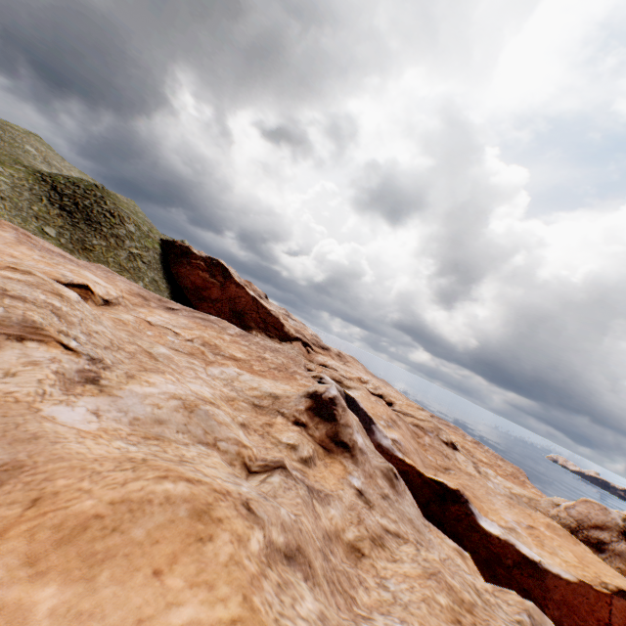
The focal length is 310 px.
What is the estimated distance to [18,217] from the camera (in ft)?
99.7

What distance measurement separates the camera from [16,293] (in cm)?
1207

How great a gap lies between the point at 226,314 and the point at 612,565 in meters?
51.1

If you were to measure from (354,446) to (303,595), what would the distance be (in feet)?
40.5

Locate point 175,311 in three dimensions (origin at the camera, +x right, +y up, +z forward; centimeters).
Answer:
(-1345, 14, 3062)

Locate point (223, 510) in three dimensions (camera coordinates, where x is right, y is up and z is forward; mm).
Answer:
(-2014, -4435, 7043)

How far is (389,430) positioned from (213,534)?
23417 millimetres

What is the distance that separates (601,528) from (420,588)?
129 ft

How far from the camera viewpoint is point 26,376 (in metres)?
9.51

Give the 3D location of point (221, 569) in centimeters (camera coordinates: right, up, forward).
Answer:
(-164, -460, 561)

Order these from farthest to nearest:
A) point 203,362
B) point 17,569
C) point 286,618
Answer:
point 203,362, point 286,618, point 17,569

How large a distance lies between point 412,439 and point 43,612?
31.8 meters

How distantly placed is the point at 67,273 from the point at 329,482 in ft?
76.0

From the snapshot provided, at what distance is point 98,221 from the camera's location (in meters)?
38.4

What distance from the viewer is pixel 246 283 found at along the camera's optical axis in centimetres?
6306

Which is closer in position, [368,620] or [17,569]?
[17,569]

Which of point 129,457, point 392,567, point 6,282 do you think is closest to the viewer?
point 129,457

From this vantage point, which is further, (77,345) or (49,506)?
(77,345)

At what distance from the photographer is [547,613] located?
19844 mm

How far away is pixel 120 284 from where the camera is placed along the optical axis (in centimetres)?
2856

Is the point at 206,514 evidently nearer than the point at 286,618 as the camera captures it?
No

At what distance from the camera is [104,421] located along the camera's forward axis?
9.62 meters

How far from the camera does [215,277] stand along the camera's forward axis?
1850 inches
